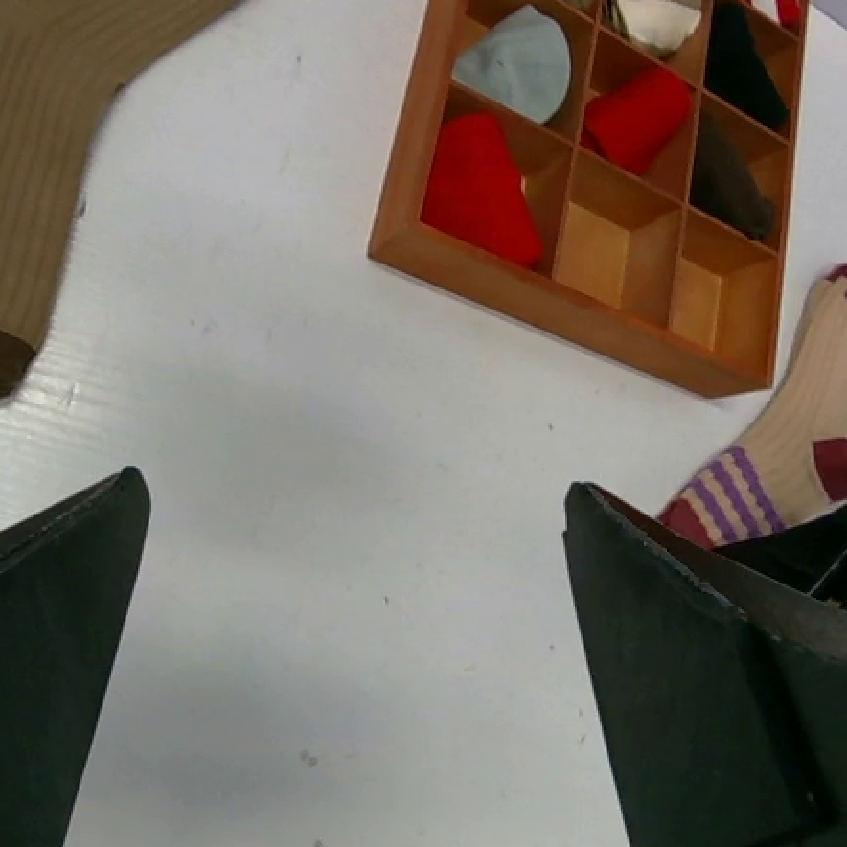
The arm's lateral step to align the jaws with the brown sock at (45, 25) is 6.2 inches left.
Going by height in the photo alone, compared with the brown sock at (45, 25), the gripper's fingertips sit lower.
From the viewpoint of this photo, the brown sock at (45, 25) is 13.8 inches away.
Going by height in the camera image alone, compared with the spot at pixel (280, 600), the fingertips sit higher.
